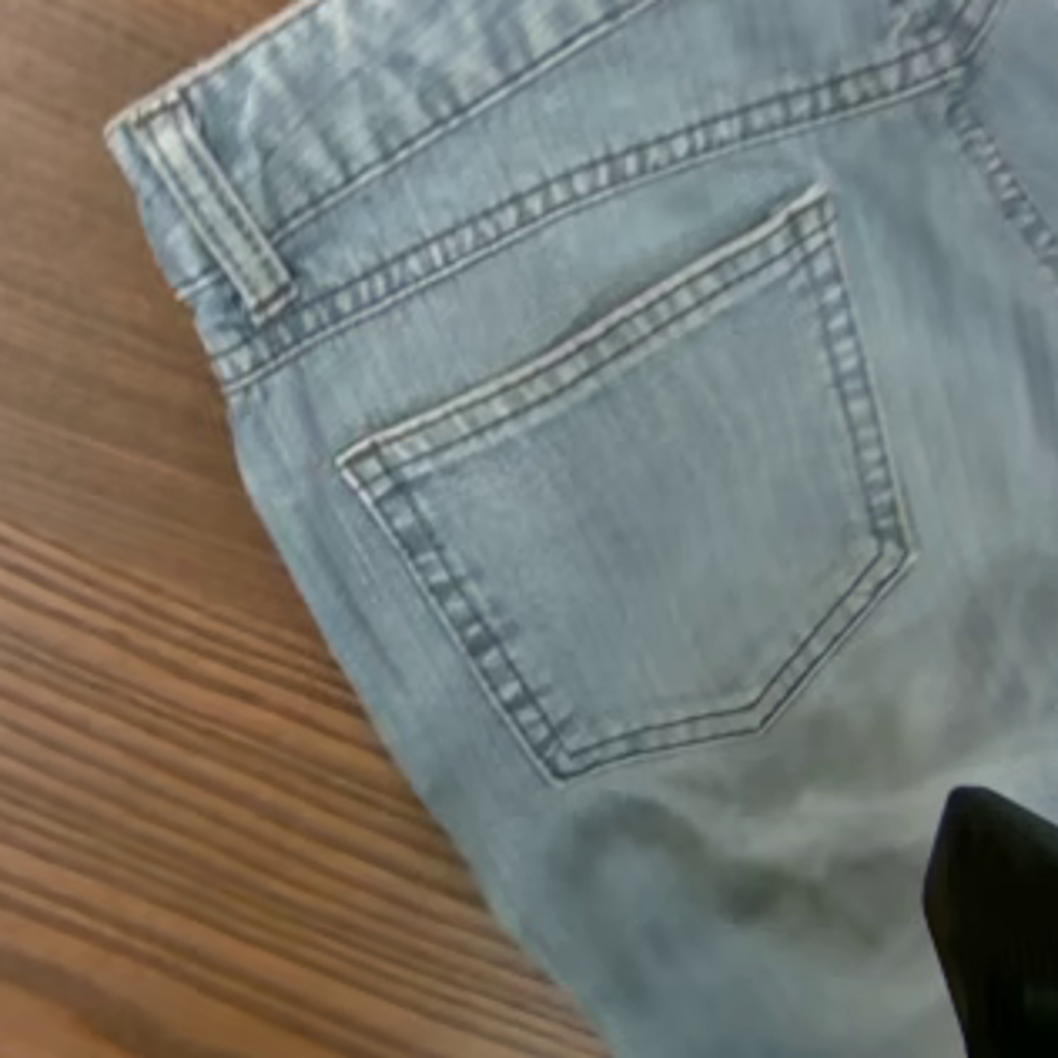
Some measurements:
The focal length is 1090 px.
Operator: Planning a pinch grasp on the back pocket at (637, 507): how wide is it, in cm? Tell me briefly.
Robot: About 12.6 cm across.
